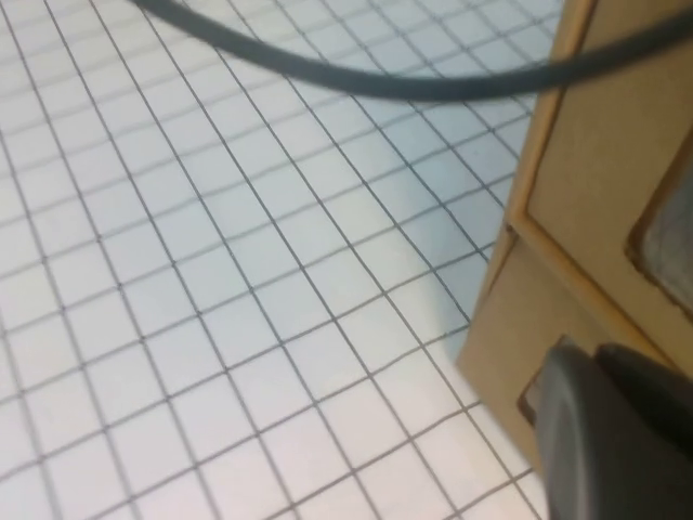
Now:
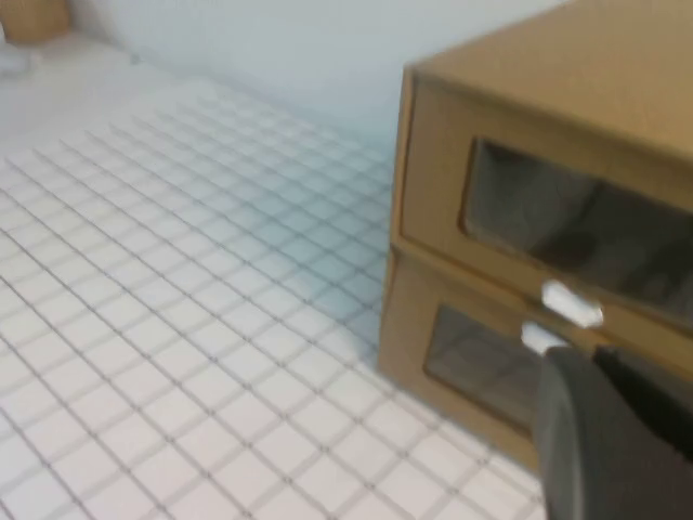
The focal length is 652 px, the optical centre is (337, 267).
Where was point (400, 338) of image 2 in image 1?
[495, 345]
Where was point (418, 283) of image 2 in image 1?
[537, 293]
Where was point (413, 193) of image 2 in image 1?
[560, 163]
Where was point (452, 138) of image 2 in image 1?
[660, 95]
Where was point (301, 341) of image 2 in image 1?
[371, 287]
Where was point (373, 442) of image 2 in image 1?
[419, 474]
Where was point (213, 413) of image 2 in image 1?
[229, 369]
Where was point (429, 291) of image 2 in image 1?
[550, 313]
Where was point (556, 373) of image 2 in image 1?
on the gripper
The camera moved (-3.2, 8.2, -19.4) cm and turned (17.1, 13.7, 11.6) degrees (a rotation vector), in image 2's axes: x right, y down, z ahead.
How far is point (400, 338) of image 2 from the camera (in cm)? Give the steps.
Same point in image 1: (495, 345)
Lens distortion: small
Corrected for the turn = (495, 345) rotated by (-17.1, -13.7, -11.6) degrees = (375, 529)
Disparity in y = 529 - 338 = 191 px
Pixels from centre = 529 - 267 = 262 px
Depth = (focal length * move down - pixels from centre * move ahead) / disparity = (652 * 8.2 - 262 * (-19.4)) / 191 = (5346.4 - (-5082.8)) / 191 = 10429.2 / 191 = 54.6 cm
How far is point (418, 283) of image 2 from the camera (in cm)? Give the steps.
Same point in image 1: (537, 293)
Lens distortion: small
Corrected for the turn = (537, 293) rotated by (-17.1, -13.7, -11.6) degrees = (402, 464)
Disparity in y = 464 - 283 = 181 px
Pixels from centre = 464 - 267 = 197 px
Depth = (focal length * move down - pixels from centre * move ahead) / disparity = (652 * 8.2 - 197 * (-19.4)) / 181 = (5346.4 - (-3821.8)) / 181 = 9168.2 / 181 = 50.7 cm
